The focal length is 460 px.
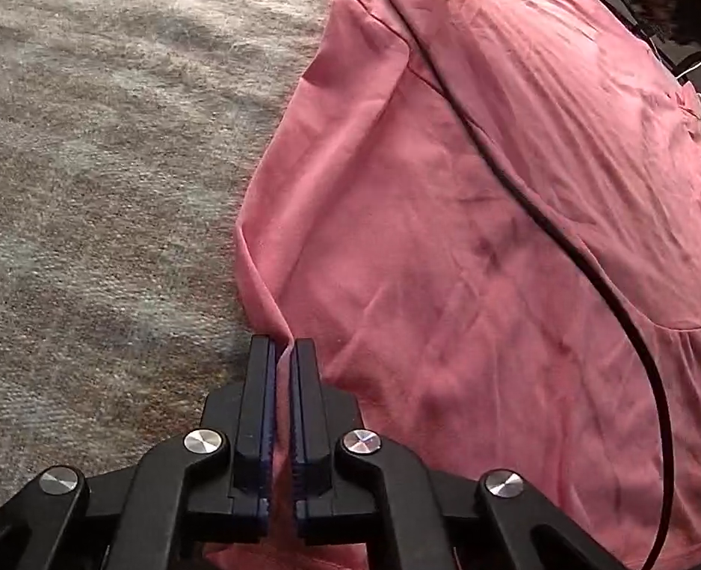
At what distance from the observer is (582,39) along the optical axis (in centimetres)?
33.6

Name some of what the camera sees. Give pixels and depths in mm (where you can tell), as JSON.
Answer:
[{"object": "pink shirt", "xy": [501, 210], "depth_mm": 185}, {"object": "black cable", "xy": [575, 255]}, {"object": "checked blanket", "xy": [15, 135], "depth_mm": 123}]

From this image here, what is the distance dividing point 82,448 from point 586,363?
0.179 meters

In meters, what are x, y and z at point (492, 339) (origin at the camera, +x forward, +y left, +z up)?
(0.158, -0.050, -0.019)

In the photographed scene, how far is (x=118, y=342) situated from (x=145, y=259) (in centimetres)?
2.6

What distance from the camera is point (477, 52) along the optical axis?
0.232 metres

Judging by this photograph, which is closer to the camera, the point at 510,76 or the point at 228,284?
the point at 228,284

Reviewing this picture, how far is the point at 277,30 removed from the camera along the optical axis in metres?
0.188

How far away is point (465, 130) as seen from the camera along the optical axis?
0.199 m

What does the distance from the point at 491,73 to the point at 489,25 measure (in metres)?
0.055

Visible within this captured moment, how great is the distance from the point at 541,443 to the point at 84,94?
20.7 cm

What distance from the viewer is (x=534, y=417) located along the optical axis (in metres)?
0.154

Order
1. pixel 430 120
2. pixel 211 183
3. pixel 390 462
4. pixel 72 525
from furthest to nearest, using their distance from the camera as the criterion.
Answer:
pixel 430 120, pixel 211 183, pixel 390 462, pixel 72 525

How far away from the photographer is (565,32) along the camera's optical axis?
0.322 metres

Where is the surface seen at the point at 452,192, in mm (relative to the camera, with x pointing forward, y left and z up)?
(180, -41, 36)

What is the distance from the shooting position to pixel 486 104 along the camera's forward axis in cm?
21.5

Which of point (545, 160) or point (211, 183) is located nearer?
point (211, 183)

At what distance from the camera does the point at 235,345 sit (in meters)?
0.129
